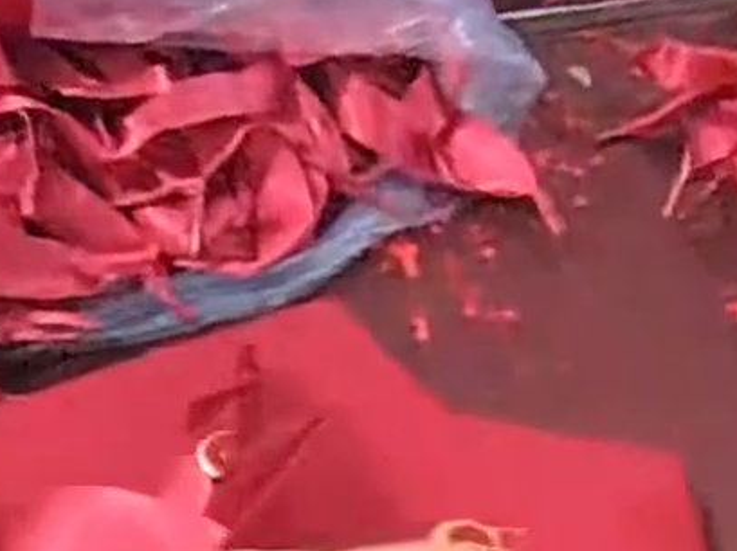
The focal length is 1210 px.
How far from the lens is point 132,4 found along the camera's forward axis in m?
0.445

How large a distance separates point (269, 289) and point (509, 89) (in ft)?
0.476

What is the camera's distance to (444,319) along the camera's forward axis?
0.427 m

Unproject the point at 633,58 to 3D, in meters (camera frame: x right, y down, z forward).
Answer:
(0.116, -0.095, 0.546)

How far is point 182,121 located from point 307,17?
6.1 cm

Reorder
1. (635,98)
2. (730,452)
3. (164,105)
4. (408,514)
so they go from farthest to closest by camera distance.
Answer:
(635,98), (164,105), (730,452), (408,514)

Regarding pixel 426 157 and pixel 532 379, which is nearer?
pixel 532 379

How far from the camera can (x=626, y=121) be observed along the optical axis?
527 mm

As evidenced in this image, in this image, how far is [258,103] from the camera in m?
0.451

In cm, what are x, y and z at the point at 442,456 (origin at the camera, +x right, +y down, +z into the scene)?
(2.1, 5.2, 34.7)

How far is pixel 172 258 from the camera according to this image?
425mm

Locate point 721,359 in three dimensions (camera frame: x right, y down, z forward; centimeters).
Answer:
(12.2, 2.9, 42.4)

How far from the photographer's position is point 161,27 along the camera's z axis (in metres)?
0.451

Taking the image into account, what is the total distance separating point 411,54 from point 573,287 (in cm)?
10.7

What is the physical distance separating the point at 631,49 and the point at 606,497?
26.1 centimetres

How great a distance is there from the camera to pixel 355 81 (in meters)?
0.475

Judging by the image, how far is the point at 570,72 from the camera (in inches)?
22.11

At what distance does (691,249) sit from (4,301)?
0.818 feet

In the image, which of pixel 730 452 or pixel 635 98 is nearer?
pixel 730 452

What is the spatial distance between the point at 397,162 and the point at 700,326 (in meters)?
0.127

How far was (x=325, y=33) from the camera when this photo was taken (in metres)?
0.456

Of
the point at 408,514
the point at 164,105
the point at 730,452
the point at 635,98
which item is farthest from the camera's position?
the point at 635,98
